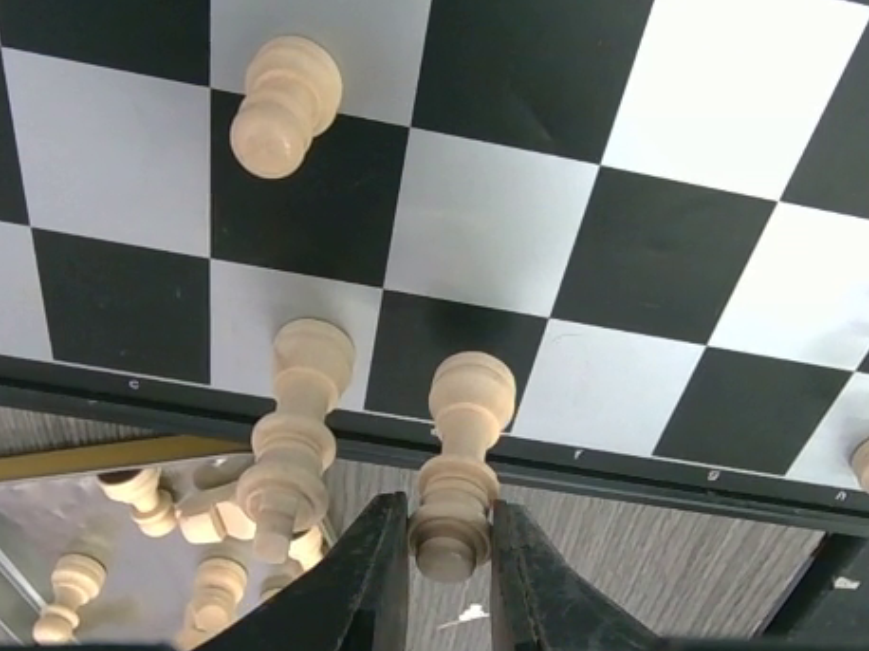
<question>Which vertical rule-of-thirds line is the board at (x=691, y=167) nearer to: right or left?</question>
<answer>Right</answer>
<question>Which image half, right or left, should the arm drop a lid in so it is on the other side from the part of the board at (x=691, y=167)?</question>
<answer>Left</answer>
